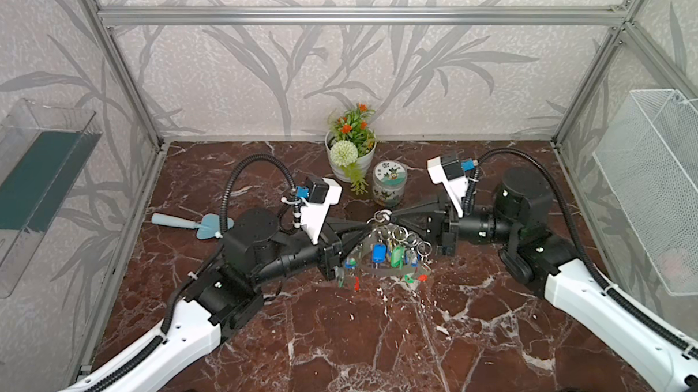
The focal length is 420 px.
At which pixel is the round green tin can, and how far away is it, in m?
(389, 176), 1.040 m
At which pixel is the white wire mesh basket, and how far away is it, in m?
(696, 240), 0.784 m
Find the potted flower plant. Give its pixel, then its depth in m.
(350, 140), 1.026 m
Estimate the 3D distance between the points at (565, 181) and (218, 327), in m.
1.012
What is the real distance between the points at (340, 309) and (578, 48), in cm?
86.7
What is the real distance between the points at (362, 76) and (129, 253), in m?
0.731
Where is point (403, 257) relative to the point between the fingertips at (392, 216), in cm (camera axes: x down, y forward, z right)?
6.8, 1.0, 1.9
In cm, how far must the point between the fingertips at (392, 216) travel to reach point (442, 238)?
9.1
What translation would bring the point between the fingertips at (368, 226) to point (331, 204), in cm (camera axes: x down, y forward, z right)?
-4.0, -7.4, -5.8
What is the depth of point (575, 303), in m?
0.532
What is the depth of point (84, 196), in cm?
95.4
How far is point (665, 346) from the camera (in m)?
0.449
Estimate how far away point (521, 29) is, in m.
1.029
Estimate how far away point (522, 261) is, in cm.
59.1
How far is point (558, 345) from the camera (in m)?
0.866
